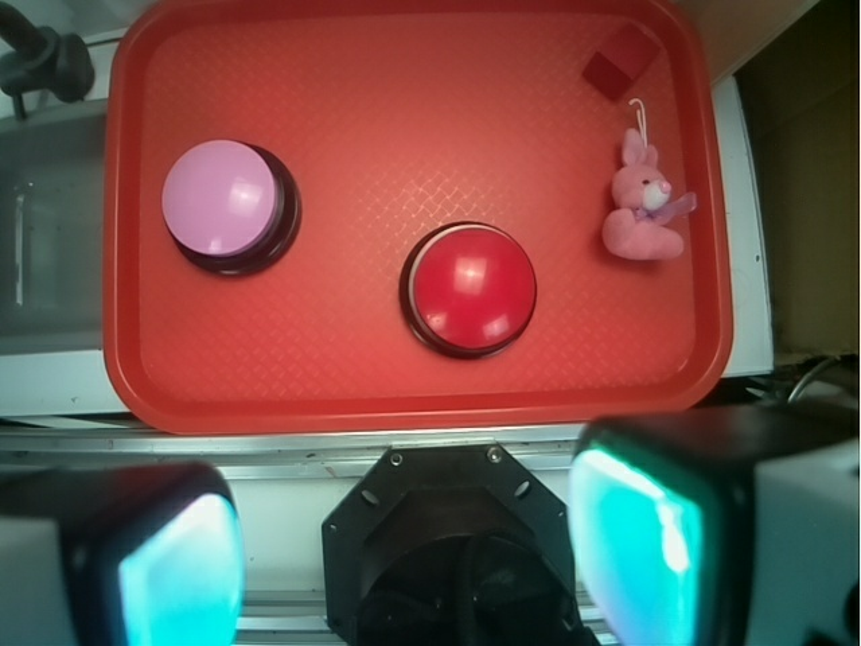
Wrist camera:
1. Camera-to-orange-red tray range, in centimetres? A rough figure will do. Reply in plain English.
30cm or so.
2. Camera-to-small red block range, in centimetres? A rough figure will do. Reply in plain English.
28cm or so.
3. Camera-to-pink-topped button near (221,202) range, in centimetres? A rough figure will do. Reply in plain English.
26cm or so.
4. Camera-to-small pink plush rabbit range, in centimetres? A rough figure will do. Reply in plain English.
27cm or so.
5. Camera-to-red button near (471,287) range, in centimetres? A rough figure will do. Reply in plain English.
27cm or so.
